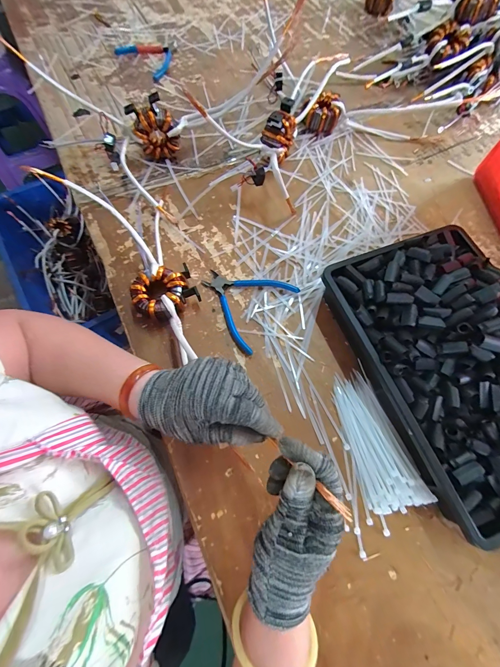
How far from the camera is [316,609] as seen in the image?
323 millimetres

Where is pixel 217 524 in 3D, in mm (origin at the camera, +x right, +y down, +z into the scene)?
(-40, 234, 352)

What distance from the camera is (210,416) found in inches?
9.53

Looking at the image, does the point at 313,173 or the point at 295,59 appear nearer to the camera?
the point at 313,173

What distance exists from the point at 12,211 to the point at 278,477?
47.95 inches

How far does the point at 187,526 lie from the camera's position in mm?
465

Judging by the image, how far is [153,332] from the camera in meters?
0.44

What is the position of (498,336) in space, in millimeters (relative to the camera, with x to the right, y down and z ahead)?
(301, 4, 348)

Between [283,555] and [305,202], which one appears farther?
[305,202]

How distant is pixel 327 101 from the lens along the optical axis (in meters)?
0.58

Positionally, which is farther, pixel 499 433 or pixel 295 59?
pixel 295 59

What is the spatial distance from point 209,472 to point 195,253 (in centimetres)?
34.2

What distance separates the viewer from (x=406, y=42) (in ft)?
2.15

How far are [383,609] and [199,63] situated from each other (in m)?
1.06

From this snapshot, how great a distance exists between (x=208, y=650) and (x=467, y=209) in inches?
34.74

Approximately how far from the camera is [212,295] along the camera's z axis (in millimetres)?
465

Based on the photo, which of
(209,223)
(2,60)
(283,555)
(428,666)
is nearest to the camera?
(283,555)

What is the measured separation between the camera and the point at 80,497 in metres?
0.24

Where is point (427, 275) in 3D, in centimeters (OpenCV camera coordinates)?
(23.9, -7.8, 38.5)

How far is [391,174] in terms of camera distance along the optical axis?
1.889 feet

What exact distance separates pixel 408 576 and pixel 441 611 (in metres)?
0.04

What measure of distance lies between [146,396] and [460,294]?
39.8cm

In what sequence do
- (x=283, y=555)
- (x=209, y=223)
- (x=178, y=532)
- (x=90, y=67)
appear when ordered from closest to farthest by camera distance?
(x=283, y=555)
(x=178, y=532)
(x=209, y=223)
(x=90, y=67)
